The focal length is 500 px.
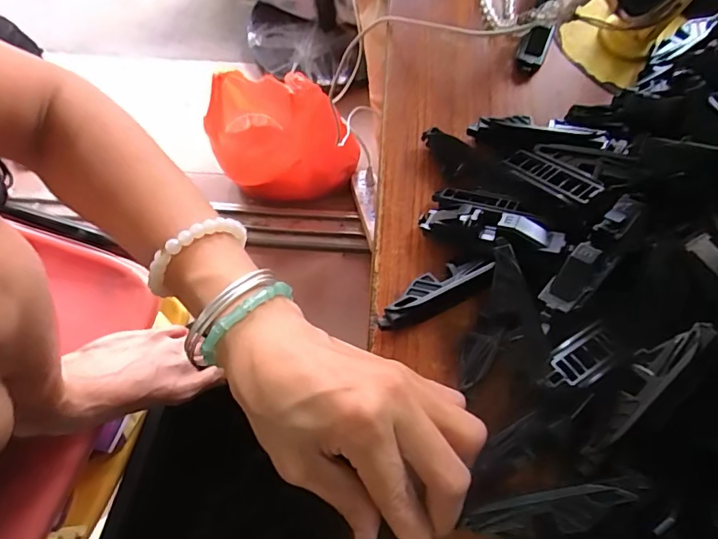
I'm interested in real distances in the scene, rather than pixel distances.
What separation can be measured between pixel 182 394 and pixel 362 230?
53.2 cm

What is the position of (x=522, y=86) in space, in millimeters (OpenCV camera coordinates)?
(113, -126, 344)

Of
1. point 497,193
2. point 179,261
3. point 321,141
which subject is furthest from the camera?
point 321,141

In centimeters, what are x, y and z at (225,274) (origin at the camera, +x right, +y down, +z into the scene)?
(-6.7, 0.3, 25.2)

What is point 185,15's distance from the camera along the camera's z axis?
1.230 meters

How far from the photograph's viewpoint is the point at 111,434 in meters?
0.502

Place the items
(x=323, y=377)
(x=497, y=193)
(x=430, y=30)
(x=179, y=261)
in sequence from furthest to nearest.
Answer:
1. (x=430, y=30)
2. (x=497, y=193)
3. (x=179, y=261)
4. (x=323, y=377)

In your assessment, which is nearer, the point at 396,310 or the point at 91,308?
the point at 396,310

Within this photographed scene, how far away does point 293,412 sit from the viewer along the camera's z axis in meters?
0.205

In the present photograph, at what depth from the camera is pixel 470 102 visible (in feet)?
1.108

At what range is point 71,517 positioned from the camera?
0.495 metres

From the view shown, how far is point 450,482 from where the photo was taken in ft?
0.662

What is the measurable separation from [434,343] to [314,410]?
9.1 centimetres

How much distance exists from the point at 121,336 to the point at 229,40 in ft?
2.950

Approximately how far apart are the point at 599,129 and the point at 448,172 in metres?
0.095

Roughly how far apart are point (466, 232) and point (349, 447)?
5.25 inches

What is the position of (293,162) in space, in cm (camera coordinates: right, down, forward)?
(-11.2, -18.3, 85.6)

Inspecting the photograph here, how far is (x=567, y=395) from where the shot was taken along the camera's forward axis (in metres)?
0.233

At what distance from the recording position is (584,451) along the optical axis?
214 mm

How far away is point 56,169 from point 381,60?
2.150ft

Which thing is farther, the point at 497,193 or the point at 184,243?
the point at 497,193

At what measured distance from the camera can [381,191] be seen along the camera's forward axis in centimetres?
30.9
